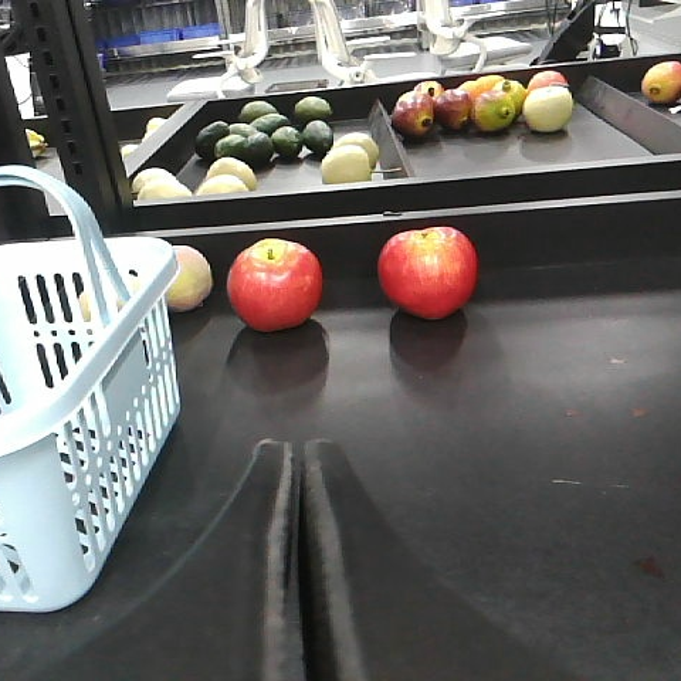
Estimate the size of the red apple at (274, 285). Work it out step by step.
Physical span: about 9.4 cm
Opposite edges: (227, 285), (321, 285)
Apparent span = 321 - 227 = 94 px
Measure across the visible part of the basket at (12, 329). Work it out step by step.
Physical span: about 26.0 cm
Opposite edges: (12, 166), (12, 609)
Apparent span = 609 - 166 = 443 px
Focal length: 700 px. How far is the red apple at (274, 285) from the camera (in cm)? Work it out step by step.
Depth = focal length * physical span / apparent span = 700 * 9.4 / 94 = 70.0 cm
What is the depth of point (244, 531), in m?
0.086
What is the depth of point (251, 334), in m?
0.727
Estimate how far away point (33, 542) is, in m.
0.395
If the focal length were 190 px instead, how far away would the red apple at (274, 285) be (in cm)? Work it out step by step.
Depth = focal length * physical span / apparent span = 190 * 9.4 / 94 = 19.0 cm
